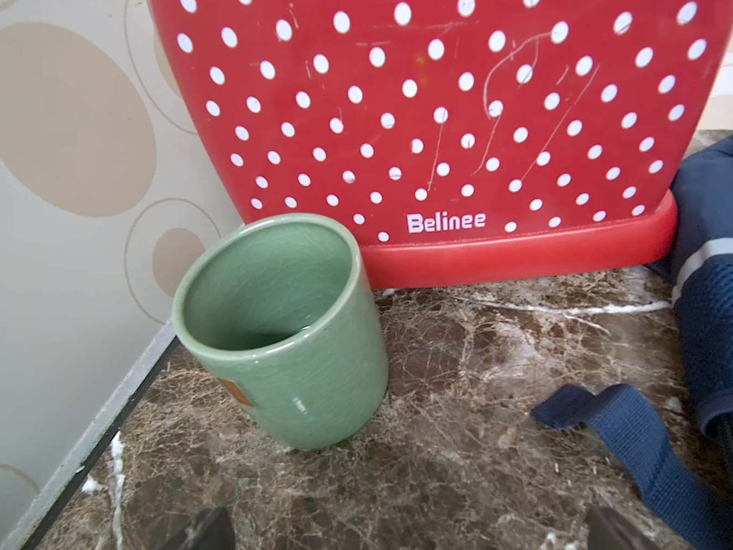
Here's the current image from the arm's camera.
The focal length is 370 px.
> In which lateral direction, left or right, does the red dotted toaster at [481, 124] sit relative to the gripper?
(A) right
(B) left
(A)
> In which lateral direction, left or right, does the green cup sit relative to the gripper?
(A) left
(B) right
(A)
> In which lateral direction, left or right, does the navy strap sit relative to the gripper?
(A) left
(B) right
(B)
> What's the approach distance from the fingertips to the navy strap?
(A) 36mm
(B) 64mm
(B)
> Determine, in the wrist camera frame, whether the TCP must shift up or down to point straight at the red dotted toaster.
(A) up
(B) down
(A)
> How much does the wrist need to advance for the fingertips to be even with the red dotted toaster?
(A) 85mm
(B) 124mm
(C) 180mm
(B)
> Along the tool's pointing axis, how far past the tip is the green cup?
(A) 128mm
(B) 273mm
(A)
